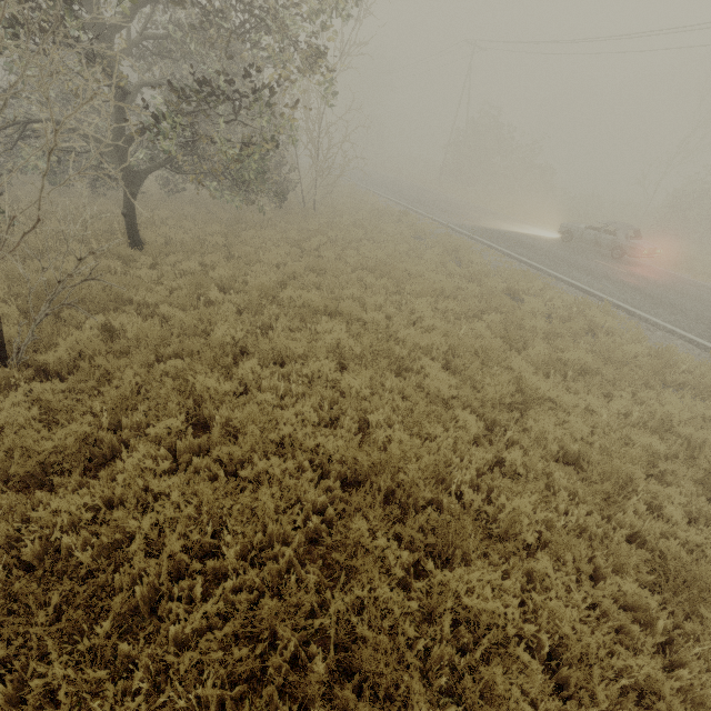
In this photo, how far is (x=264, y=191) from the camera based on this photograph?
1267cm

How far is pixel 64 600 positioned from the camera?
10.1ft

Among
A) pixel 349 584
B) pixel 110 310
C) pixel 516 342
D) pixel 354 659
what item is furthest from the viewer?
pixel 516 342

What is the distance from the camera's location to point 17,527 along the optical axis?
3.70 meters

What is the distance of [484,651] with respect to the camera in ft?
11.1

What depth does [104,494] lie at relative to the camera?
3.99 meters

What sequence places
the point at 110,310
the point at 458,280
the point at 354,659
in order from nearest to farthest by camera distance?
the point at 354,659 → the point at 110,310 → the point at 458,280

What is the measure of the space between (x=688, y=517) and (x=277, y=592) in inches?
223

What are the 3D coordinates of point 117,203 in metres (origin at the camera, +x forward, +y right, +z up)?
(14.66, -9.82, 6.25)

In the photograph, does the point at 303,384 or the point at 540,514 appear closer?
the point at 540,514

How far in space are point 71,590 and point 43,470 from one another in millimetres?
1879

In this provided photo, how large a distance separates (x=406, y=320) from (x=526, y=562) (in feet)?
18.3

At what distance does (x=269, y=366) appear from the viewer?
257 inches

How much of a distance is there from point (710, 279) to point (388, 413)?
772 inches

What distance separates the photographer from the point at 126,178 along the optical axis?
975cm

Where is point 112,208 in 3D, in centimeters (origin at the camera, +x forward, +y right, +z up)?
(1333, -910, 552)

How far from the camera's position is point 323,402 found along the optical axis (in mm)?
6023

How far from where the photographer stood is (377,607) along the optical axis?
10.9 feet

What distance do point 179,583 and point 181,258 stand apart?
942cm

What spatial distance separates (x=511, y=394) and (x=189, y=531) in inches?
220

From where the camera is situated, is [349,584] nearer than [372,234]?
Yes

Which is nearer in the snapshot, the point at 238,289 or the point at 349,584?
the point at 349,584
